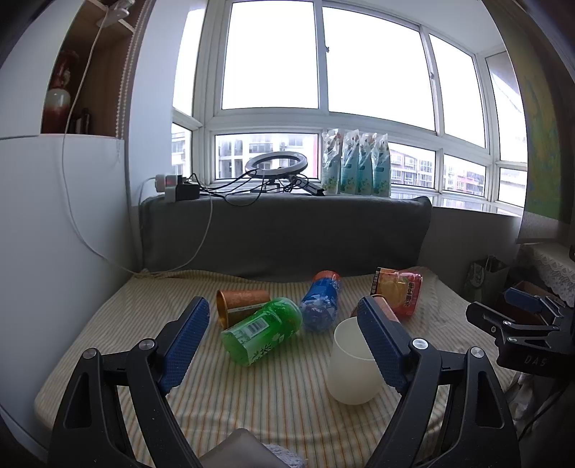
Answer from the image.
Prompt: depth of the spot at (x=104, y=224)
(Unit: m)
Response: 0.423 m.

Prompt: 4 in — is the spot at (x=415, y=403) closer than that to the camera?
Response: Yep.

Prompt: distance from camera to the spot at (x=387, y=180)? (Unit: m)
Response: 0.691 m.

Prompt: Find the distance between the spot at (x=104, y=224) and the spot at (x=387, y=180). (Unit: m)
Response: 0.873 m.

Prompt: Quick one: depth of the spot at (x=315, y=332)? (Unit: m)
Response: 0.349 m.

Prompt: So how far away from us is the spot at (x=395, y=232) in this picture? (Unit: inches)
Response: 22.3 in.

